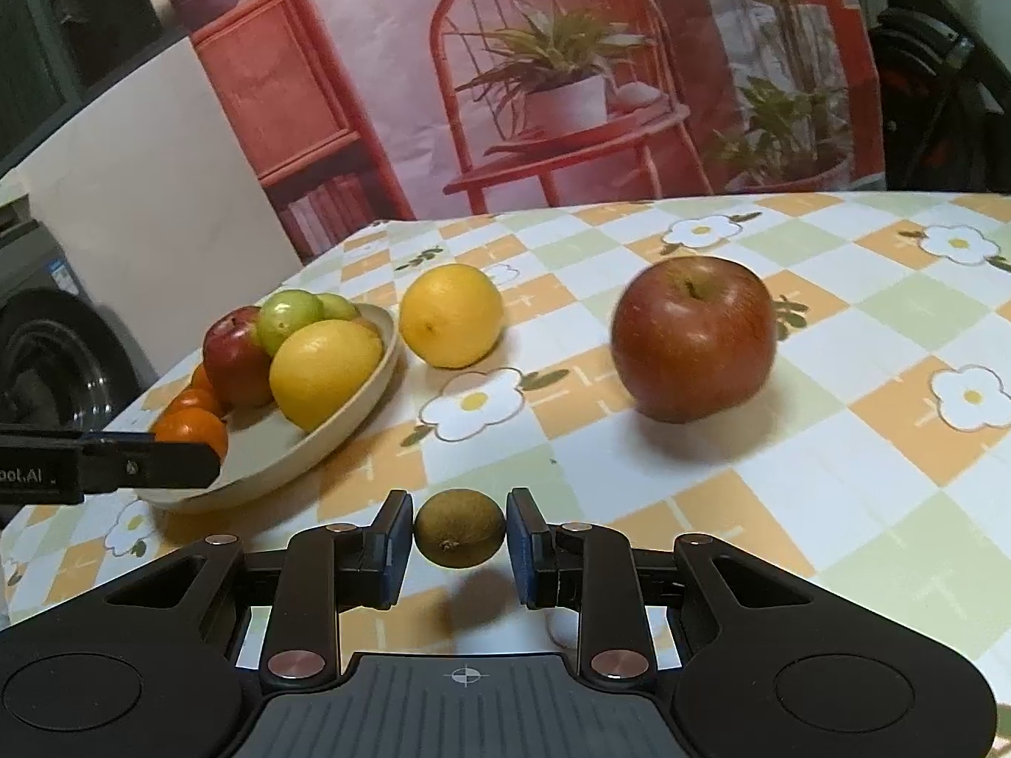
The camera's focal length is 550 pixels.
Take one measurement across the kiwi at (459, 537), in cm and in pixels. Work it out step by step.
Actual size ≈ 2.1 cm
Edges: (459, 488), (459, 569)
Size in the image = 569 - 488 = 81 px
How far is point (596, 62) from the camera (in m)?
0.79
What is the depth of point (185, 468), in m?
0.20
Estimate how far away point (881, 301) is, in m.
0.21
